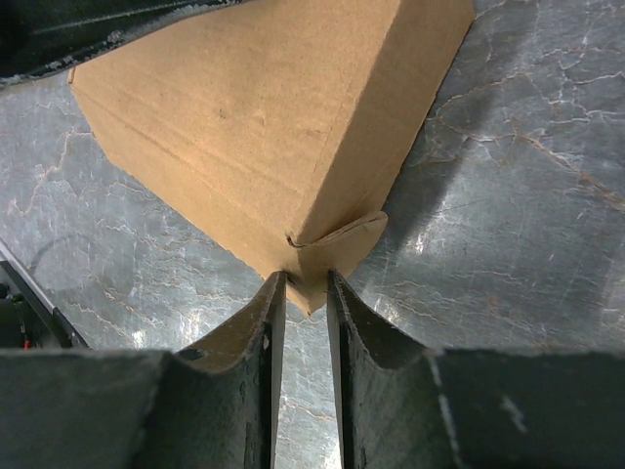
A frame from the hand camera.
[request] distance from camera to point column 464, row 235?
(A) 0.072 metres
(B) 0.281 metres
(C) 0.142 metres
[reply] C
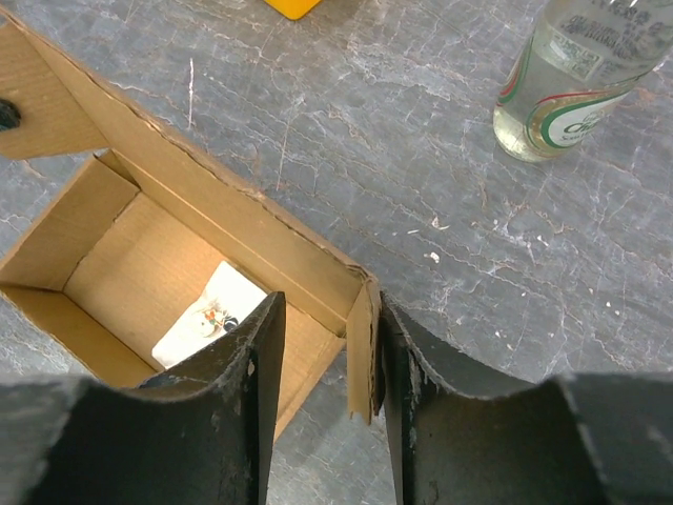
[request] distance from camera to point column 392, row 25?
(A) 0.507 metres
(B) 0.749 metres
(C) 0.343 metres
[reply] C
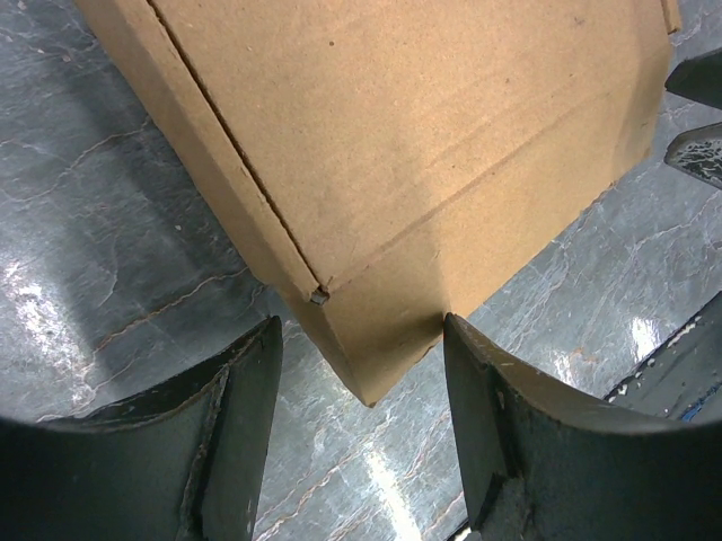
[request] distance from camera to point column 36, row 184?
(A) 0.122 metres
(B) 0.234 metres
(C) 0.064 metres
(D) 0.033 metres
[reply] A
